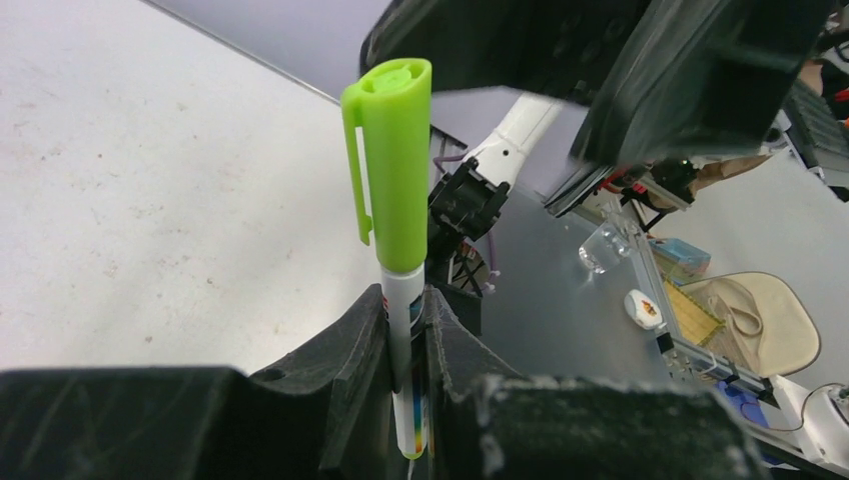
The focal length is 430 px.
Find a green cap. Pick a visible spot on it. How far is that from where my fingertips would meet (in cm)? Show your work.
Where the fingertips would meet: at (407, 294), depth ≈ 14.9 cm
Green cap: at (387, 99), depth ≈ 6.4 cm
Forward = object depth - fingertip depth = 6.4 - 14.9 = -8.5 cm
Right of the fingertips ≈ 0.0 cm
Down from the fingertips ≈ -3.9 cm
Distance = sqrt(forward^2 + right^2 + down^2) = sqrt((-8.5)^2 + 0.0^2 + (-3.9)^2) = 9.4 cm
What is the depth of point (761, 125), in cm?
11.5
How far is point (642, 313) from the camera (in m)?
0.751
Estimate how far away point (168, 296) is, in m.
0.399
